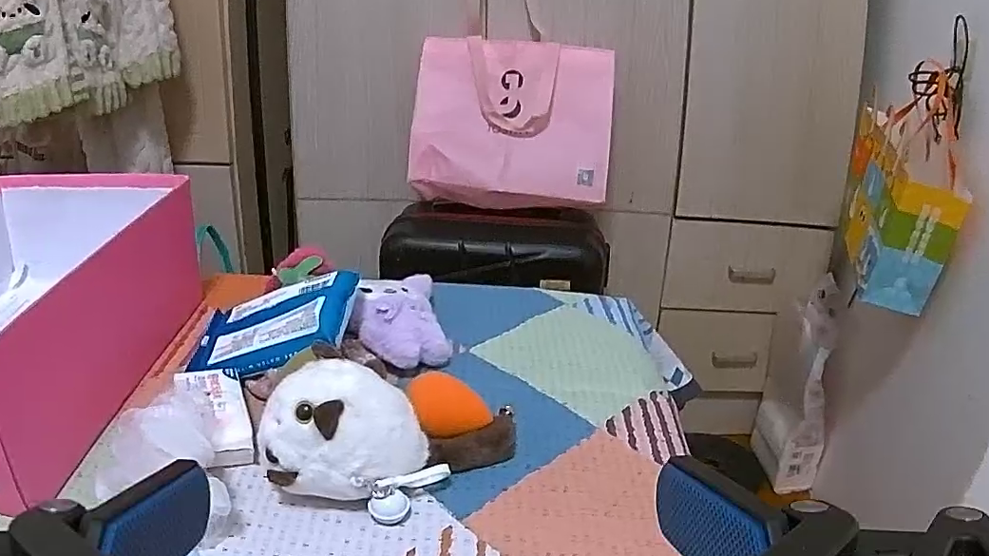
- object width the round white plush animal (mm): 83
- farther from viewpoint the blue pack vs the round white plush animal: blue pack
- distance camera to the small purple plush (mm): 478
